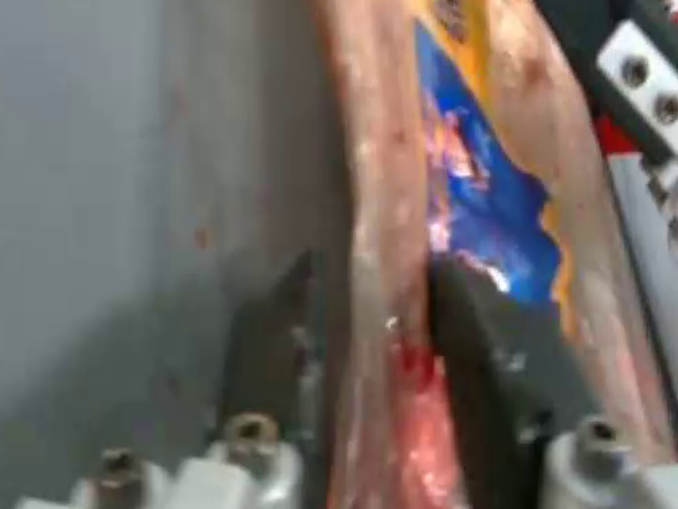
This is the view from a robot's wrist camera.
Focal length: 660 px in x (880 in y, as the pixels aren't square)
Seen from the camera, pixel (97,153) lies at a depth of one hundred twelve millimetres.
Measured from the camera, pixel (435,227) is one hundred thirty-two millimetres away.
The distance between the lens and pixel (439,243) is one hundred thirty-one millimetres.
